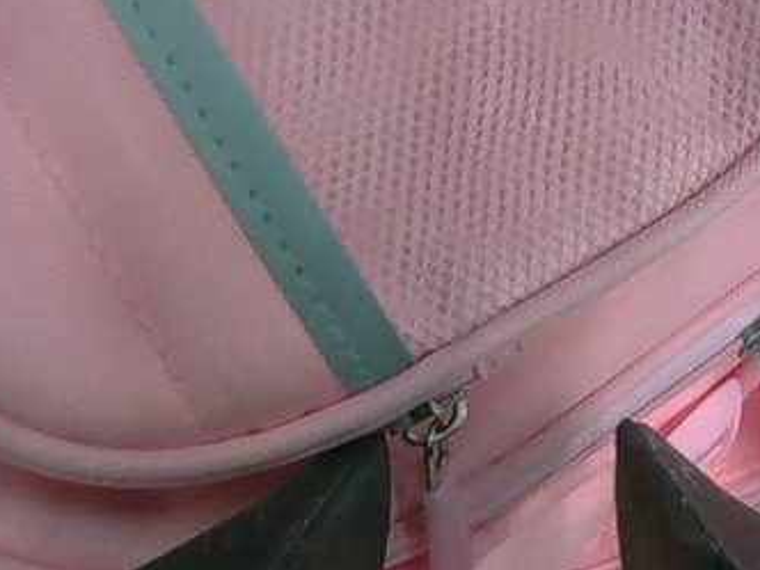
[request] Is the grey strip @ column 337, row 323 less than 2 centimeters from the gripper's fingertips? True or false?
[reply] false
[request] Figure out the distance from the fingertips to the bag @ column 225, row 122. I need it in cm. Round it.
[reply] 7
